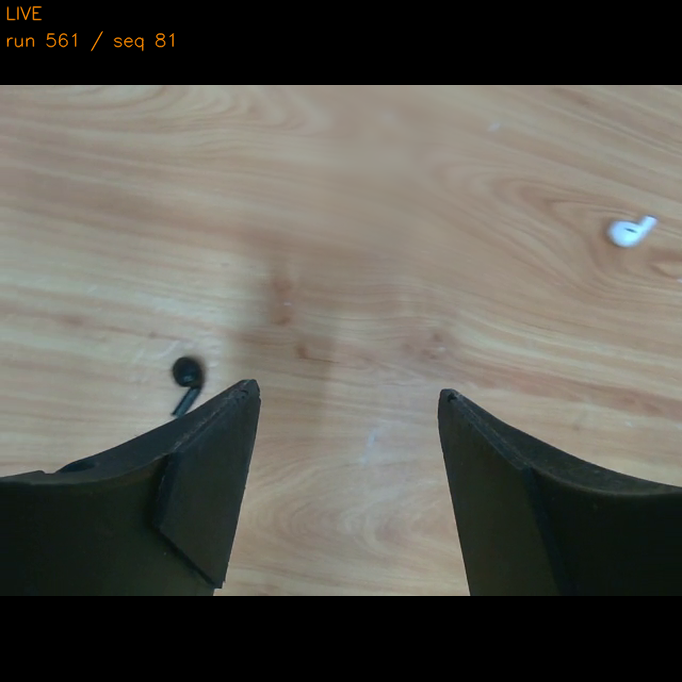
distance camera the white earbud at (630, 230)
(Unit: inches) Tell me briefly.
Estimated at 10 in.

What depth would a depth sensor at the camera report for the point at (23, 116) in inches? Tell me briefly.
Looks like 8 in.

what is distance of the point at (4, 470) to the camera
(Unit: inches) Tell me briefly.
Roughly 8 in from the viewpoint.

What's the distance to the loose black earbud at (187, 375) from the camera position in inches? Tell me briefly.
Maybe 8 in.

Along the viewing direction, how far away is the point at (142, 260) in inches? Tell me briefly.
About 8 in from the camera.

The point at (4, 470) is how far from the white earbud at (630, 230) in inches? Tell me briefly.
Looks like 15 in.

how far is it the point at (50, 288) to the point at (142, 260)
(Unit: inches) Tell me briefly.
Looks like 2 in.

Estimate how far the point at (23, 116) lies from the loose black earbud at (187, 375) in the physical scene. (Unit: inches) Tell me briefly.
About 6 in apart.

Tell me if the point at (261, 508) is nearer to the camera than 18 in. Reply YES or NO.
YES

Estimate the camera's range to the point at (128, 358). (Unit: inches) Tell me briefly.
Looks like 8 in.

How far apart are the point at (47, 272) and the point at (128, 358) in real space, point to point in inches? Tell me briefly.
~2 in

